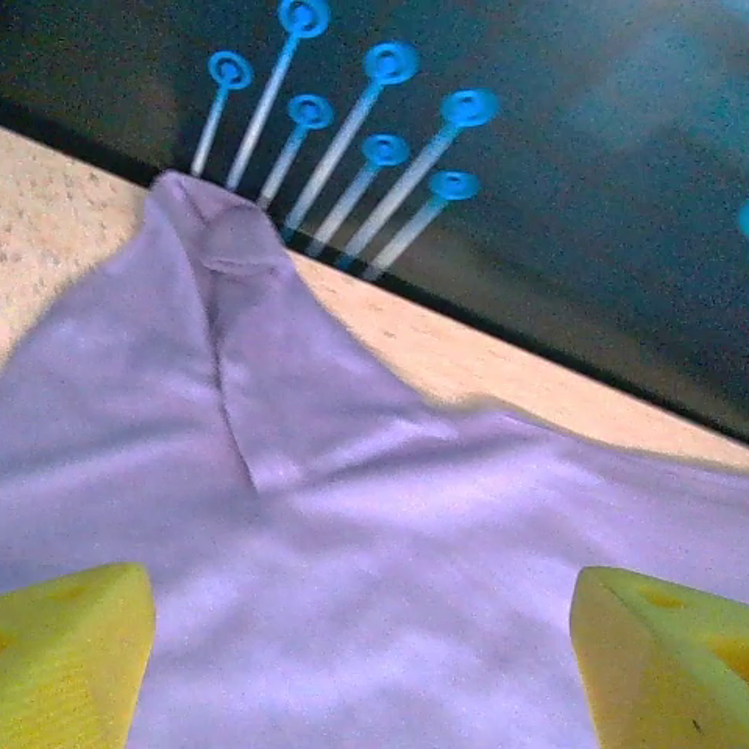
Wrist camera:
1. Does the purple fabric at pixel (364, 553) lie closer than 0.11 m to the tips of the claw?
No
